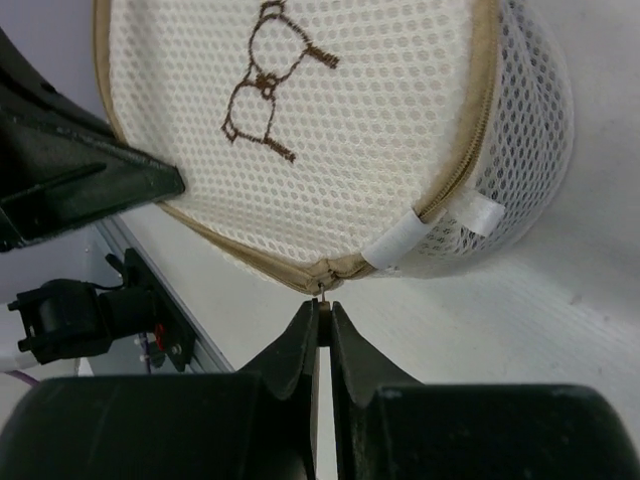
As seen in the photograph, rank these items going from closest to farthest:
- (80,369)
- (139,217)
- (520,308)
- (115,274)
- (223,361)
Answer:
(520,308)
(223,361)
(139,217)
(115,274)
(80,369)

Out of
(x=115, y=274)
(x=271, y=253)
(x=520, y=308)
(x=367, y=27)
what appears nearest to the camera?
(x=367, y=27)

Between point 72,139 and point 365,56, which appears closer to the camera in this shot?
point 365,56

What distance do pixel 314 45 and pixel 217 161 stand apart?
6.6cm

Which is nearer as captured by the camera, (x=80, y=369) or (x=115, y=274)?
(x=115, y=274)

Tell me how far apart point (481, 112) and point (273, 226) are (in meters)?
0.09

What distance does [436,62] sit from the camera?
0.387 feet

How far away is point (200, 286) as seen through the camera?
0.46 meters

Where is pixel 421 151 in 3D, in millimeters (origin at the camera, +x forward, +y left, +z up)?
(127, -32, 28)

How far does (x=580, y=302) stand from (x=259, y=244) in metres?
0.16

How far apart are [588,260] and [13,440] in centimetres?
21.5

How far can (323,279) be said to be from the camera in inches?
5.68

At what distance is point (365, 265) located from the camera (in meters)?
0.14

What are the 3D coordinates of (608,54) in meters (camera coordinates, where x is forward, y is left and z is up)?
(0.169, -0.126, 0.081)

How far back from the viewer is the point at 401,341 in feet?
0.88

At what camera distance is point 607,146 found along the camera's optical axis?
0.17 m

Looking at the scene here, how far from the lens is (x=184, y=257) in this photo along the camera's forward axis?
47.8 cm

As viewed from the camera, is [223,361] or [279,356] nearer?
[279,356]

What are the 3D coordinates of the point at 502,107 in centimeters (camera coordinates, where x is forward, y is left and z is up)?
(12.6, -5.9, 4.3)

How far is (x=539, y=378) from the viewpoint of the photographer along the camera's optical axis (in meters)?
0.20

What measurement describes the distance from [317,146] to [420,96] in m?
0.04

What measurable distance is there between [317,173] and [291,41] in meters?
0.05

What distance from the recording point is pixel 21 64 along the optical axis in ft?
0.63
